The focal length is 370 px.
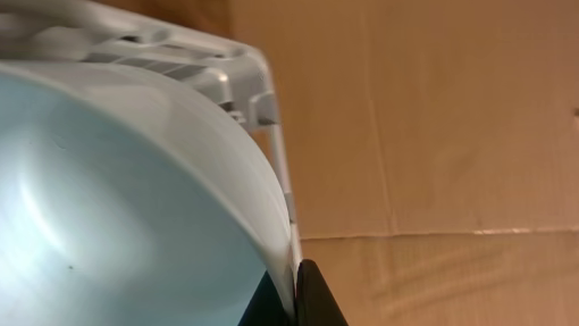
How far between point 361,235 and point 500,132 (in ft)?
0.644

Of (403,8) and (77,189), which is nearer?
(77,189)

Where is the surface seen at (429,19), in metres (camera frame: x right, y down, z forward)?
(0.152, -0.156, 0.401)

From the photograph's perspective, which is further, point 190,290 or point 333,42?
point 333,42

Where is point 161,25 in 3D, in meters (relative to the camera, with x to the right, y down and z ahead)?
(-0.075, -0.080, 0.211)

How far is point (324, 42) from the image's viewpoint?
450mm

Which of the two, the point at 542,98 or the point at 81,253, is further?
the point at 542,98

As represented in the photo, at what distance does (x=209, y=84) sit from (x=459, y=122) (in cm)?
26.9

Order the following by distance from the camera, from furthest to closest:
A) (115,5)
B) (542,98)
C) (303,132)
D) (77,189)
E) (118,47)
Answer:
(303,132)
(542,98)
(115,5)
(118,47)
(77,189)

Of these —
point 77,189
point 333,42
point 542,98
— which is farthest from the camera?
point 333,42

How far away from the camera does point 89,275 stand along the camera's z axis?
0.458 ft

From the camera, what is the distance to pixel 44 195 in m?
0.130

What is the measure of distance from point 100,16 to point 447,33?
0.349 m

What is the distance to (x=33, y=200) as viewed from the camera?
129 millimetres

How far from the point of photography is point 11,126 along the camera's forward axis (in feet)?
0.371

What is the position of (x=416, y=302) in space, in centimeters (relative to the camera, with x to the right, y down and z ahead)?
(15.4, 17.0, 45.3)

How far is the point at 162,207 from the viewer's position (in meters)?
0.135

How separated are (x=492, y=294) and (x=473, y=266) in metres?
0.036

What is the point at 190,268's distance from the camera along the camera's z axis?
140 mm

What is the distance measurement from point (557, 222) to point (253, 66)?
0.345m

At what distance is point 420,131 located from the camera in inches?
16.61

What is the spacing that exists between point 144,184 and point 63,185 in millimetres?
30

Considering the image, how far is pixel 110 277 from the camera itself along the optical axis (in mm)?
142
